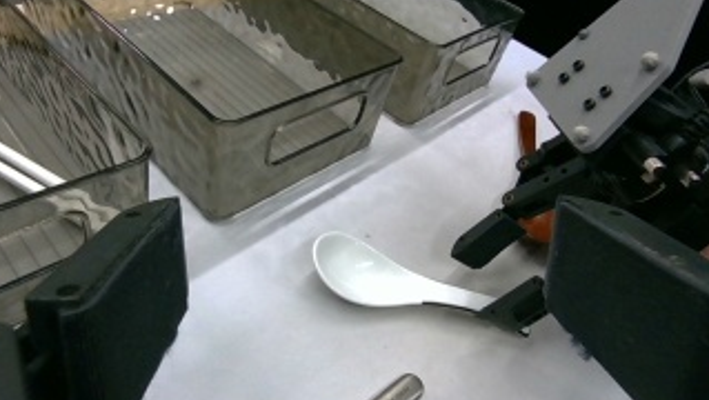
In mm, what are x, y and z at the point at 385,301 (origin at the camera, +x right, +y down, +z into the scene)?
(17, 56, 270)

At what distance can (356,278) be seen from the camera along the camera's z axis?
27.6 centimetres

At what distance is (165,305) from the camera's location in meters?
0.09

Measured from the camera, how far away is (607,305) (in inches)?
3.31

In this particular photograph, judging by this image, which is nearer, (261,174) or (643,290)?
(643,290)

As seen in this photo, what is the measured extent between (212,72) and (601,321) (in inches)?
14.45

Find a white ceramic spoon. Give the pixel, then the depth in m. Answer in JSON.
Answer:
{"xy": [367, 276], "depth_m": 0.279}

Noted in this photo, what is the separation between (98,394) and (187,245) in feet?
0.70

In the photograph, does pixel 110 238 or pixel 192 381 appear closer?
pixel 110 238

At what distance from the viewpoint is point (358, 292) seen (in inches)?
10.66

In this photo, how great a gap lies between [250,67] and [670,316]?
387 millimetres

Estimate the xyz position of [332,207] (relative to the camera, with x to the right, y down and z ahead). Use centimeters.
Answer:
(-1.5, 0.5, 32.0)

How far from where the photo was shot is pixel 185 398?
0.21 meters

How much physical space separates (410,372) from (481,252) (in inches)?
3.28

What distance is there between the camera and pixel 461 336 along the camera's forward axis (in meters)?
0.28

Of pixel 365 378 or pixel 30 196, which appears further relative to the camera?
pixel 365 378

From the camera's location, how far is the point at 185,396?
0.699 ft

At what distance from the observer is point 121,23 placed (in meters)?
0.41
